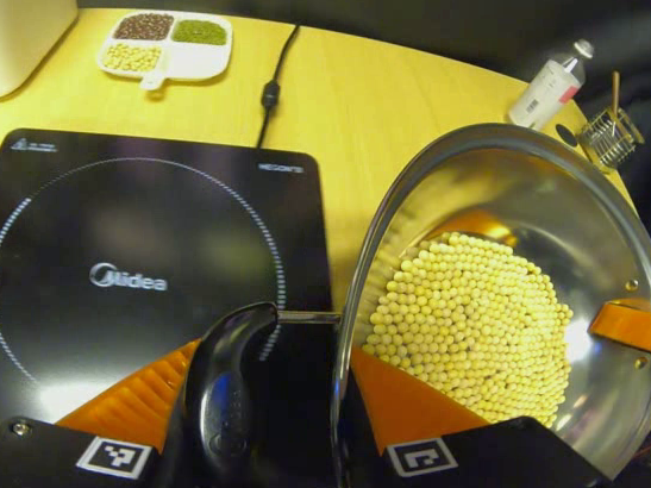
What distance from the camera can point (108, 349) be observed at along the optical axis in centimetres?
18.8

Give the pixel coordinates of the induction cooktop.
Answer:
(126,276)

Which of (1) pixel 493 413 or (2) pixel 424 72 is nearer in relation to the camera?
(1) pixel 493 413

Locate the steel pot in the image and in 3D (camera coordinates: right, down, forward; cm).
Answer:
[519, 229], at (13.3, -0.7, 23.7)

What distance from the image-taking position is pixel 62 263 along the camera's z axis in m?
0.199

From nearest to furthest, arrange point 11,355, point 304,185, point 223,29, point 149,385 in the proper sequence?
1. point 149,385
2. point 11,355
3. point 304,185
4. point 223,29

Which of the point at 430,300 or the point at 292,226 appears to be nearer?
the point at 430,300

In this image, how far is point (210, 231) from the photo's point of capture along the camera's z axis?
24.4cm

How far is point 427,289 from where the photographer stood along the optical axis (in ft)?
0.687

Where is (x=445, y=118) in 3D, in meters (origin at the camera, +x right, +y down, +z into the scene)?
(0.162, -0.178, 0.453)

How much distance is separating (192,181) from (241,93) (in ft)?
0.576

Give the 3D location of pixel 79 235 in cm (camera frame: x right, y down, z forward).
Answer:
(-16.0, -0.1, 21.1)

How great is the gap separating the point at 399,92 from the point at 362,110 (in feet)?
0.267

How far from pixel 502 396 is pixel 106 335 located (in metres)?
0.237

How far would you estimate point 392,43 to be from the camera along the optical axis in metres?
0.503

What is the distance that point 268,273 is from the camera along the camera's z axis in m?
0.244

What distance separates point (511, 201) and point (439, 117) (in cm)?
27.7

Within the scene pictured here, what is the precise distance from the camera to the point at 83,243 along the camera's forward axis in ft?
0.691

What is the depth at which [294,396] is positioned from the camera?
188 millimetres
